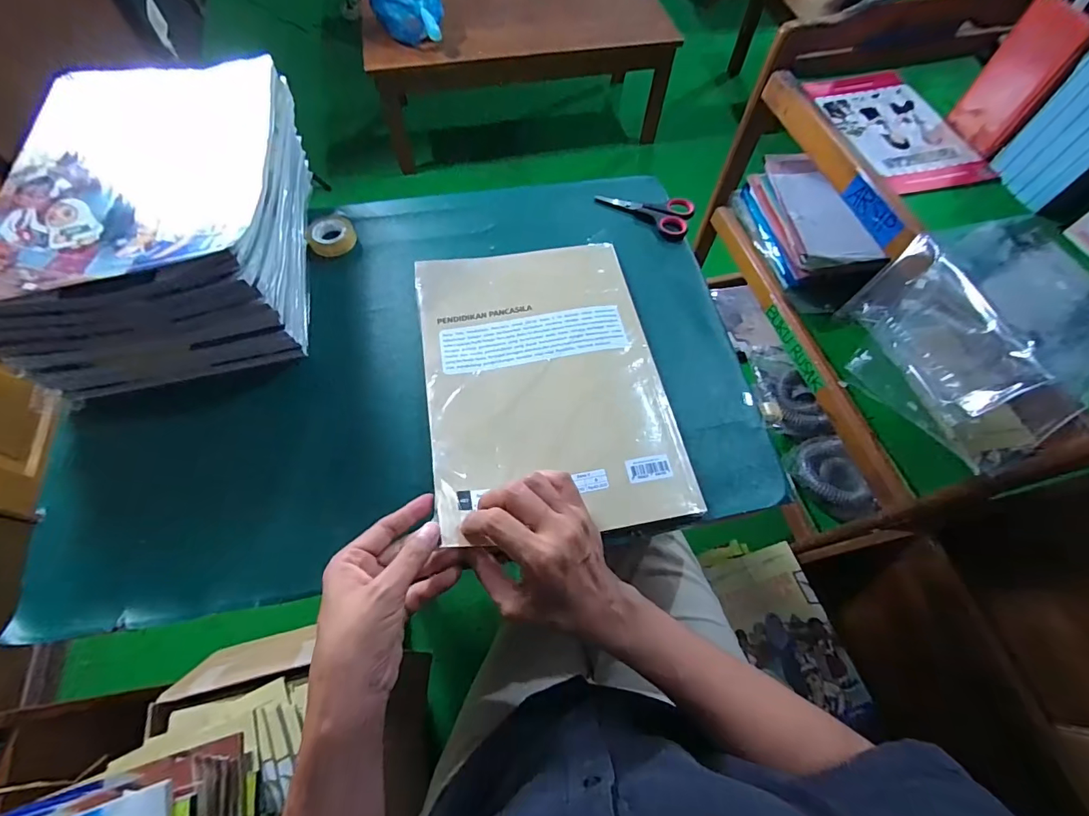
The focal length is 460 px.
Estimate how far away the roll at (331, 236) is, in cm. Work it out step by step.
Edge pixels: (306, 236), (357, 236)
Real size parallel to the image plane ≈ 5.5 cm
Size in pixels = 357 - 306 = 51 px
Distance = focal length × real size / size in pixels = 460 × 5.5 / 51 = 49.6 cm
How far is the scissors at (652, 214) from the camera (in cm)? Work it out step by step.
Edge pixels: (595, 202), (694, 205)
Real size parallel to the image plane ≈ 11.2 cm
Size in pixels = √((694 - 595)² + (205 - 202)²) = 99 px
Distance = focal length × real size / size in pixels = 460 × 11.2 / 99 = 52.0 cm
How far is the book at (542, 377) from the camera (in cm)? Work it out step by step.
Edge pixels: (569, 247), (600, 530)
Real size parallel to the image plane ≈ 25.5 cm
Size in pixels = √((600 - 569)² + (530 - 247)²) = 285 px
Distance = focal length × real size / size in pixels = 460 × 25.5 / 285 = 41.2 cm
